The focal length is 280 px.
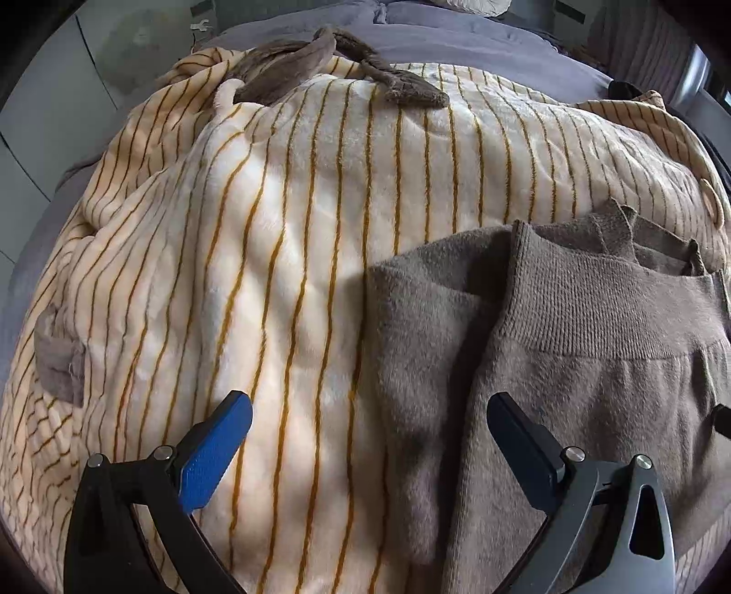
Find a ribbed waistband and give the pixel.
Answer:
[607,315]

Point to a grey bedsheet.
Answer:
[457, 41]

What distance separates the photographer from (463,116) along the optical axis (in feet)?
0.618

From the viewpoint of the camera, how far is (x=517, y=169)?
0.181 meters

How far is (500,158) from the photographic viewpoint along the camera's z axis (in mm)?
183

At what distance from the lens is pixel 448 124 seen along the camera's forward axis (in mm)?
188

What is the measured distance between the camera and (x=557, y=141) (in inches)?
6.96

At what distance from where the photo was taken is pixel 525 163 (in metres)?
0.180

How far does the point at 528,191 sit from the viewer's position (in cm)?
18.2

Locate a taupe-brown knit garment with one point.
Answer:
[571, 366]

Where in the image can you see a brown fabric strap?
[320, 63]
